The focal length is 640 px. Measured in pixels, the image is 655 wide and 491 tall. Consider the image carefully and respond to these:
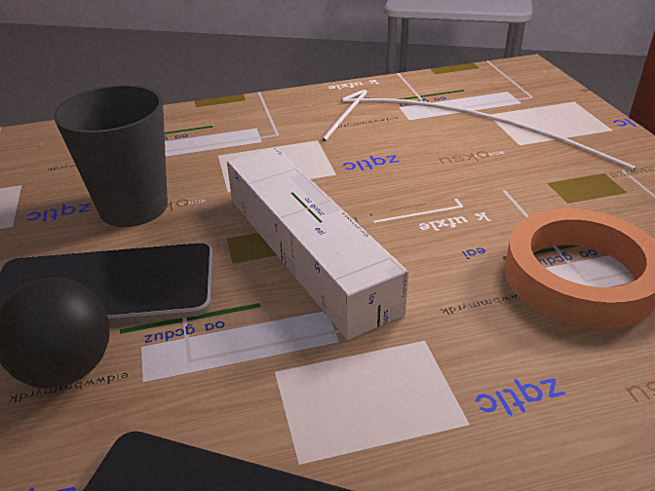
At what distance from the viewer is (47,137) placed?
25.69 inches

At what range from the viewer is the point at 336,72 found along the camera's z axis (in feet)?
8.918

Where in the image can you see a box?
(319, 243)

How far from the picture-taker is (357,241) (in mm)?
438

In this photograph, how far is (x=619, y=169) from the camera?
0.580 m

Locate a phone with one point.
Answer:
(120, 281)

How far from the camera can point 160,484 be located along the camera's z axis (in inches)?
12.96

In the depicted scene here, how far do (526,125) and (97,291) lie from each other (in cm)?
43.8

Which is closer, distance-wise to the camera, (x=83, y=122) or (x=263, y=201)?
(x=263, y=201)

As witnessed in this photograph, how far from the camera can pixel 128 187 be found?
497 mm

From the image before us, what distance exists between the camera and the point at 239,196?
0.527m

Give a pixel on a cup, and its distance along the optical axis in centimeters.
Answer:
(118, 153), 47.3 centimeters

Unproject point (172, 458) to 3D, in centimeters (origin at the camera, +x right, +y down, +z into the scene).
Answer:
(-8.4, 11.5, 34.1)

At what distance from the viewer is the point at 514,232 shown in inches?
18.48

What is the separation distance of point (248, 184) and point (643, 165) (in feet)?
1.181

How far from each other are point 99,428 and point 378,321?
185 millimetres

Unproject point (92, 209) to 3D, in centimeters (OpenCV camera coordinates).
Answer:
(-20.5, -3.1, 54.6)

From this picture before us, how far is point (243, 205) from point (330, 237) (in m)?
0.114

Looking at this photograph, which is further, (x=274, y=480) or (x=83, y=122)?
(x=83, y=122)
